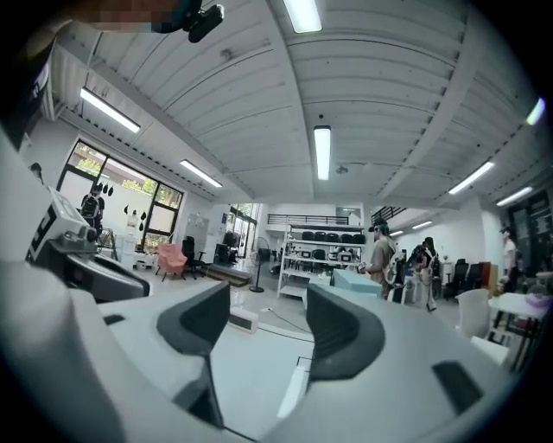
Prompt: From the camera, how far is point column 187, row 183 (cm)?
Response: about 380.4 cm

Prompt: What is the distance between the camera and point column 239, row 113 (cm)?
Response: about 150.2 cm

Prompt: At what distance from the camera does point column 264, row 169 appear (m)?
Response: about 2.827 m

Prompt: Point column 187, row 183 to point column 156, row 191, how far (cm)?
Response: about 99.2 cm

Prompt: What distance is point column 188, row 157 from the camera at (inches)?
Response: about 101.6 in

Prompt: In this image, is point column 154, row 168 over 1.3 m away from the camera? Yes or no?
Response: yes

